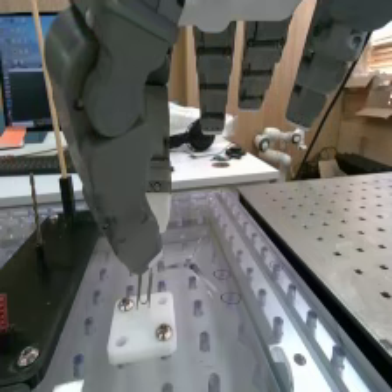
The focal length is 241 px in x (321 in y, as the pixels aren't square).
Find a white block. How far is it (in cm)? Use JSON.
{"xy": [140, 328], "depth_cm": 14.5}
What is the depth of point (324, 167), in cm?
239.8
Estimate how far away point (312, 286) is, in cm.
19.9
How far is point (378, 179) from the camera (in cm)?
40.4
